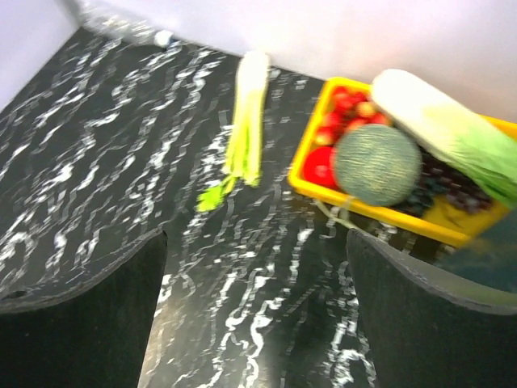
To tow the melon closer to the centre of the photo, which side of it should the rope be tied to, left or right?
left
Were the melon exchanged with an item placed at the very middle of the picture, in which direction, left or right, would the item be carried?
right
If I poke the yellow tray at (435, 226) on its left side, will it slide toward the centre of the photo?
no
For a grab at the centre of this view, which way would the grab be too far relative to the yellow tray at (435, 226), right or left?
left
